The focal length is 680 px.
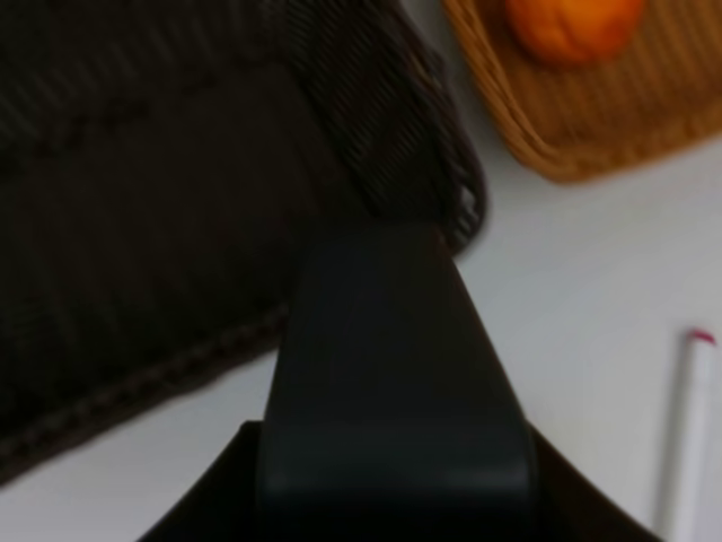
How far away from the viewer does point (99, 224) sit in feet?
1.158

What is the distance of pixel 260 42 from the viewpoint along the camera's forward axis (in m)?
0.369

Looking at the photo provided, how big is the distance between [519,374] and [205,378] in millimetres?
179

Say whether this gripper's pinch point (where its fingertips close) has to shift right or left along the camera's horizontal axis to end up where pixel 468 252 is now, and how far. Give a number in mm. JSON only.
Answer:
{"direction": "right", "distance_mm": 55}

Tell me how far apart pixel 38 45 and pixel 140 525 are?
1.013ft

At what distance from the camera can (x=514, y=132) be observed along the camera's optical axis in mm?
359

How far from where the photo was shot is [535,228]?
0.396 meters

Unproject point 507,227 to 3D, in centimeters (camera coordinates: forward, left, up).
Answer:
(39.5, -8.1, 2.8)

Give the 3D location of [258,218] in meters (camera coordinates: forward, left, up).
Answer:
(0.364, 0.058, 0.030)

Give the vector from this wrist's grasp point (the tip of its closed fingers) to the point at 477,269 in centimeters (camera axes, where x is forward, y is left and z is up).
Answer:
(26.7, -6.0, 3.4)

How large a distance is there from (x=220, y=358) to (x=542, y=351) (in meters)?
0.185

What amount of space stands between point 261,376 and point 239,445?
0.265m

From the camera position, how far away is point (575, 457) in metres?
0.102

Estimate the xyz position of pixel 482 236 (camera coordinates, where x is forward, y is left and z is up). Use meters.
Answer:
(0.393, -0.066, 0.022)

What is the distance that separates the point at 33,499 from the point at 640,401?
33.3 centimetres

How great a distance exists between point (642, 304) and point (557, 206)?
0.243 feet

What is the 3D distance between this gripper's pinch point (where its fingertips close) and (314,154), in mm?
268

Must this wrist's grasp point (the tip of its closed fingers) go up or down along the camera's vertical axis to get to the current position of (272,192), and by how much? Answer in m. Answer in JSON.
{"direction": "up", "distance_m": 0.075}

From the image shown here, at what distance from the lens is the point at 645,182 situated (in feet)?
1.324

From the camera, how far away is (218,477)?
0.353 feet

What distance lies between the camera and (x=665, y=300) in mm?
397

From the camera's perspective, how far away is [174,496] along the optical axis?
9.3cm
